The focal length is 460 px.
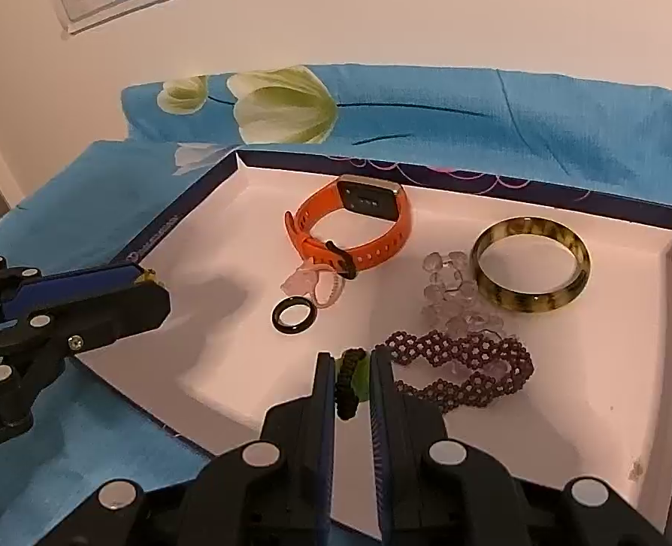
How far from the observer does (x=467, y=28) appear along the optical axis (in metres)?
0.289

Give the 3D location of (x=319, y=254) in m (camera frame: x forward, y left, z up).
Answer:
(0.241, 0.009, 0.010)

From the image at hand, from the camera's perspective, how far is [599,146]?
0.267 m

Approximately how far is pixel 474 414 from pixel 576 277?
0.266ft

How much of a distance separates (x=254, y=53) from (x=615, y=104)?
31.9 centimetres

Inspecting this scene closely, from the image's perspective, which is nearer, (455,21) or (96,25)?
(455,21)

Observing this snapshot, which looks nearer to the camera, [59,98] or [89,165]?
[89,165]

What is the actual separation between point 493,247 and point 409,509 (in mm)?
186

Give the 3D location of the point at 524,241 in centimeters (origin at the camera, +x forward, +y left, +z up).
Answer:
(23.0, -10.0, 1.6)

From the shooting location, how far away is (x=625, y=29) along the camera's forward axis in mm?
228

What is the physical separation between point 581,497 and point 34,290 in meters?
0.178

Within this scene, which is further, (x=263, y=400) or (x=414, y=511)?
(x=263, y=400)

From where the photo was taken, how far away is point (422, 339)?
0.618 feet

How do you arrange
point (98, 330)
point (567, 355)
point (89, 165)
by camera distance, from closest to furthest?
point (98, 330) → point (567, 355) → point (89, 165)

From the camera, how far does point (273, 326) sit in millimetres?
228

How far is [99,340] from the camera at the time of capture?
0.136m

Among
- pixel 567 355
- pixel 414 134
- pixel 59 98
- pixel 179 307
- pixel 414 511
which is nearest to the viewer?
pixel 414 511

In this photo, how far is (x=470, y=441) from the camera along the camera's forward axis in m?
0.164

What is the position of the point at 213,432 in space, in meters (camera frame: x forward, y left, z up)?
(0.193, 0.055, -0.071)

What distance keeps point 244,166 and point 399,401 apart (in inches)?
10.42

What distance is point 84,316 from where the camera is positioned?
0.136 m

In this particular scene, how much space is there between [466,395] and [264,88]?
0.335m

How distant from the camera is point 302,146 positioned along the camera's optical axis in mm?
397
